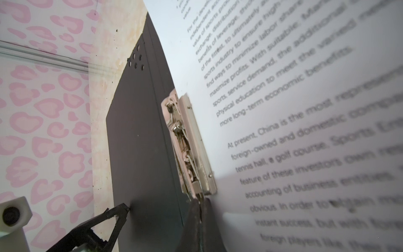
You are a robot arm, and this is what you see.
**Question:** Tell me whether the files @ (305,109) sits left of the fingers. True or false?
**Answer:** false

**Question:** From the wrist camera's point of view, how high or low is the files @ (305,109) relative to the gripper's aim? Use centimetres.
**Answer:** up: 6.8 centimeters

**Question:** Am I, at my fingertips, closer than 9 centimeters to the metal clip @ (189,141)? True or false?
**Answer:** true

